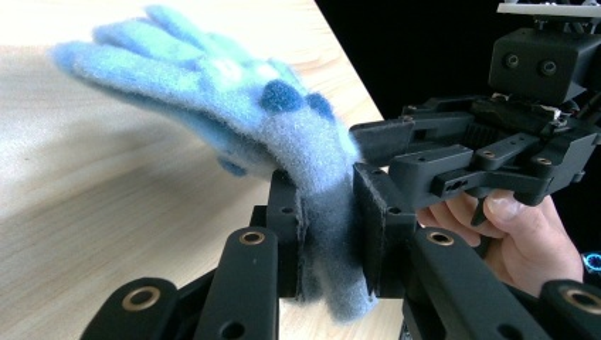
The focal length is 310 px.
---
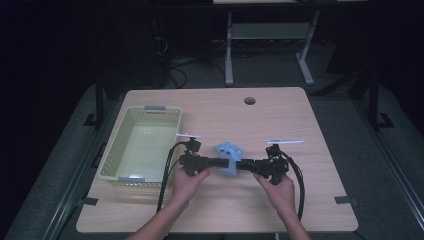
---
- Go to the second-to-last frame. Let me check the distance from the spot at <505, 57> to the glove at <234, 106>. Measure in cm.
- About 18.2 cm, straight-line.
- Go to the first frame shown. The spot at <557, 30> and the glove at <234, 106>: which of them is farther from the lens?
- The spot at <557, 30> is the more distant one.
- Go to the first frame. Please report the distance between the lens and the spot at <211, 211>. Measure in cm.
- The spot at <211, 211> sits about 17.5 cm away.
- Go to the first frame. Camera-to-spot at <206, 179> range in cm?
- Roughly 18.1 cm from the viewpoint.
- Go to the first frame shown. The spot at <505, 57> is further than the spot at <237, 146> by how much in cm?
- Around 8.6 cm, I think.
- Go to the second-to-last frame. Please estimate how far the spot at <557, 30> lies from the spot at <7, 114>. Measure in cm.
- That's roughly 27.9 cm.
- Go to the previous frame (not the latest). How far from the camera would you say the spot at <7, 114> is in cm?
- Maybe 12.2 cm.
